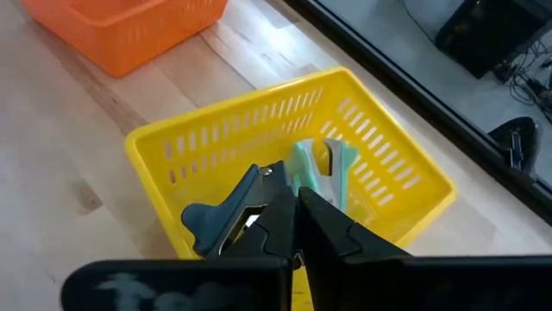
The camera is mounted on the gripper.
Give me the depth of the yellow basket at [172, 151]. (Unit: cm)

Its depth is about 15.1 cm.

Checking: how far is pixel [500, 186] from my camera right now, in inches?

About 10.5 in.

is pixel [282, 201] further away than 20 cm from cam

no

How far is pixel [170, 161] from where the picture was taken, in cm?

15.6 cm from the camera.

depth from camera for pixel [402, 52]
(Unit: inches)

That's 81.1 in.

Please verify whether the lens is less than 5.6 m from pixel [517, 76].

yes

